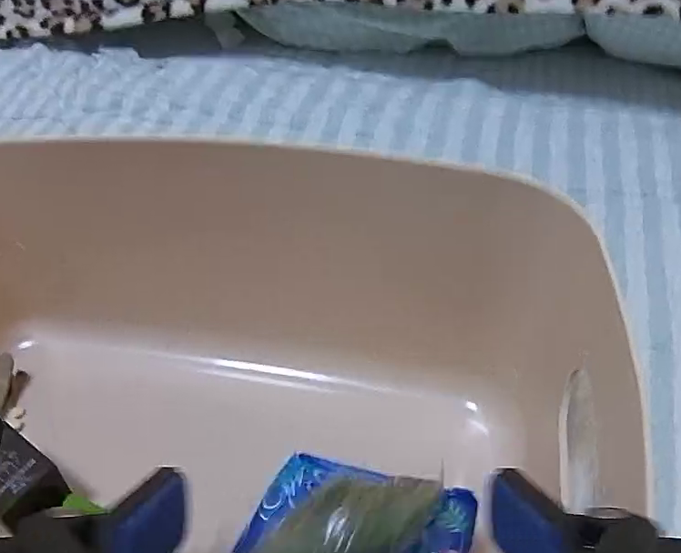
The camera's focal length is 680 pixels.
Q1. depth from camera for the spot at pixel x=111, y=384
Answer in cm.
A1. 31.1

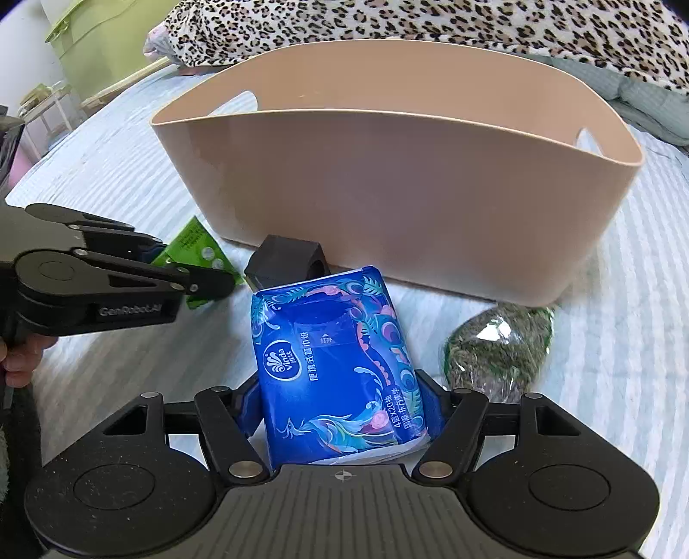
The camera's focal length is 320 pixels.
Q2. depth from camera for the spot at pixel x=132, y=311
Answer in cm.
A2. 12.5

